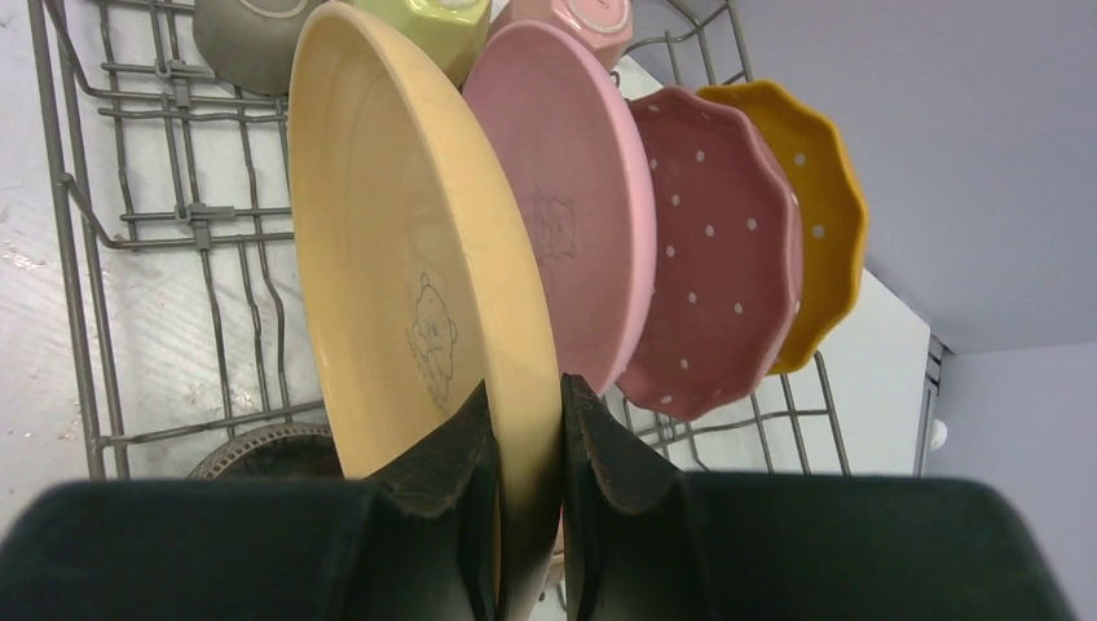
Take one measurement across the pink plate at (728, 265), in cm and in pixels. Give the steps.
Real size ≈ 16.6 cm
Edge pixels: (706, 410), (719, 105)
Size in the image = √((719 - 706)² + (410 - 105)²) = 305 px
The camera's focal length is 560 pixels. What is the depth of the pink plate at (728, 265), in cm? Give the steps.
Distance from the camera = focal length × real size / size in the image = 560 × 16.6 / 305 = 30.5 cm
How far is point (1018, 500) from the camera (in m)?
0.582
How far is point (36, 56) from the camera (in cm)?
24.1
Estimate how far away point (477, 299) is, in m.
0.099
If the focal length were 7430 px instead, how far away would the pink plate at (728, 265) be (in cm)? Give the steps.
Distance from the camera = focal length × real size / size in the image = 7430 × 16.6 / 305 = 404.4 cm
